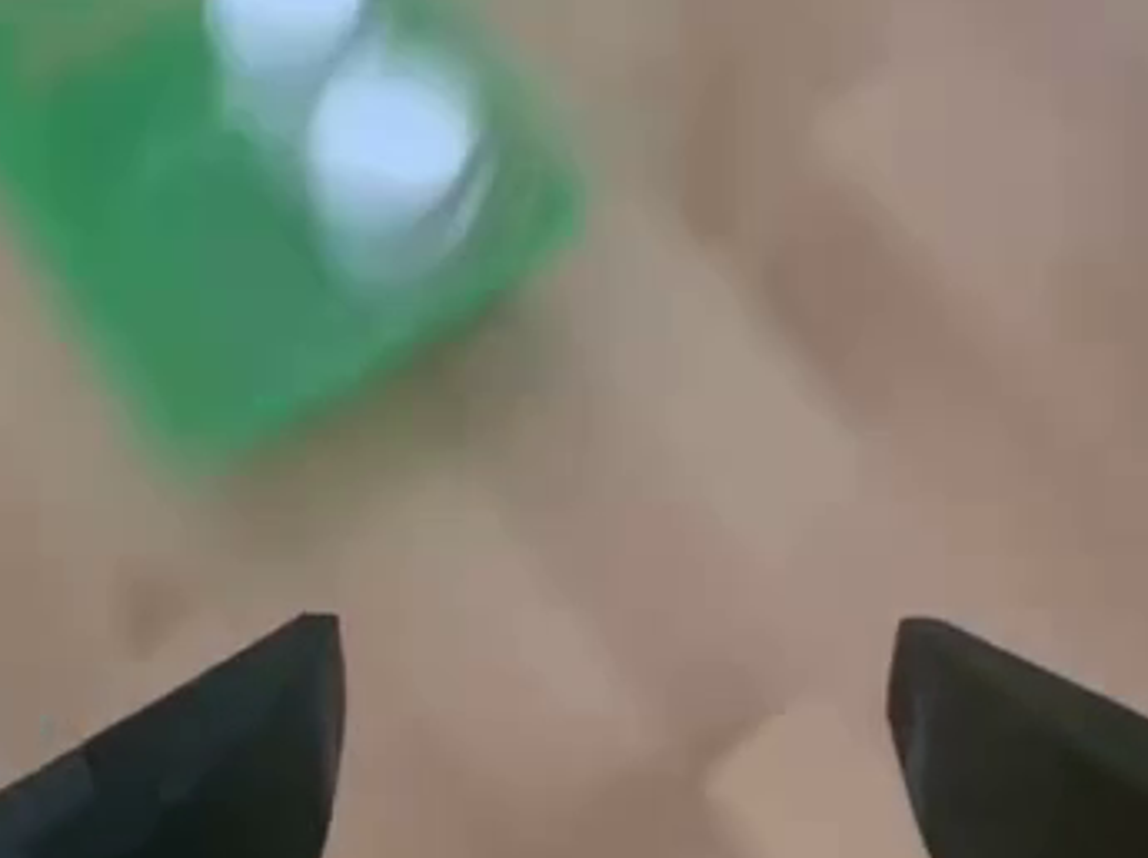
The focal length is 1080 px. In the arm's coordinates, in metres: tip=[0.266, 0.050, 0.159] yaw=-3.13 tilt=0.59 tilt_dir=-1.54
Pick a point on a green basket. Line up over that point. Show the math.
Green basket: at (41, 4)
Going straight down, the gripper lands at: (570, 740)
Gap right in the picture ≈ -0.143 m
Gap up in the picture ≈ 0.191 m
Picture right, in the arm's axes = (cos(yaw), sin(yaw)) = (cos(-3.13), sin(-3.13)) = (-1.000, -0.012)
Picture up, in the arm's axes = (-sin(yaw), cos(yaw)) = (0.012, -1.000)
Move = gap right × picture right + gap up × picture up = -0.143 × (-1.000, -0.012) + 0.191 × (0.012, -1.000) = (0.145, -0.189) m
Goal = tip + move = (0.266, 0.050) + (0.145, -0.189) = (0.411, -0.139) m
Length of the move = √(0.145² + (-0.189)²) = 0.238 m
Lined up before the move (within 0.02 m)? 0.238 ≥ 0.02, so no
